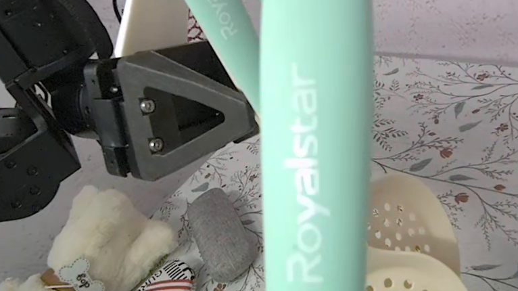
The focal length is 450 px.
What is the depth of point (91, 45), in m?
0.302
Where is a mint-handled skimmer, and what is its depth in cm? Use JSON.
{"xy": [316, 3], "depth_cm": 6.3}
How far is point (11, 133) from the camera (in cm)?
29.3
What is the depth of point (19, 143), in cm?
29.6
